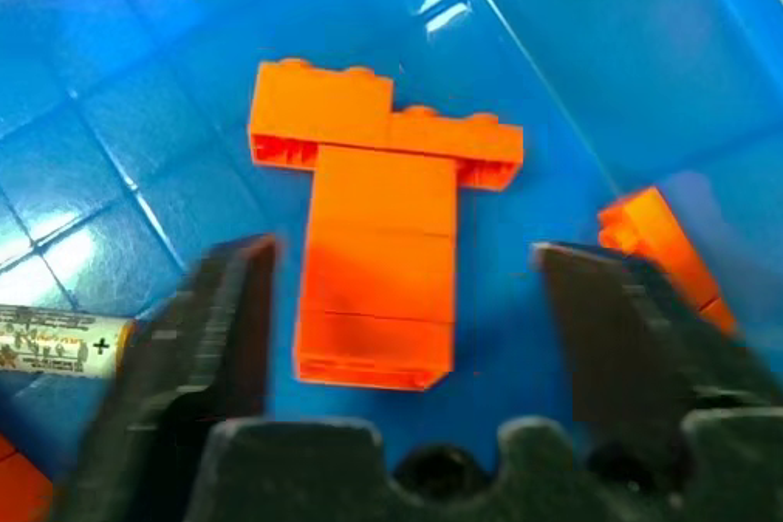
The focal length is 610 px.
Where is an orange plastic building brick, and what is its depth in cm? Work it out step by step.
Location: (379, 264)
Edges: (354, 385), (391, 97)
Span in the image = √((391 - 354)² + (385 - 97)²) = 290 px
True span ≈ 5.9 cm
Depth = focal length × true span / span in the image = 610 × 5.9 / 290 = 12.4 cm
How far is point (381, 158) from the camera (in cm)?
12.3
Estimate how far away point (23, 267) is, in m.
0.132
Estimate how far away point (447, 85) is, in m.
0.148
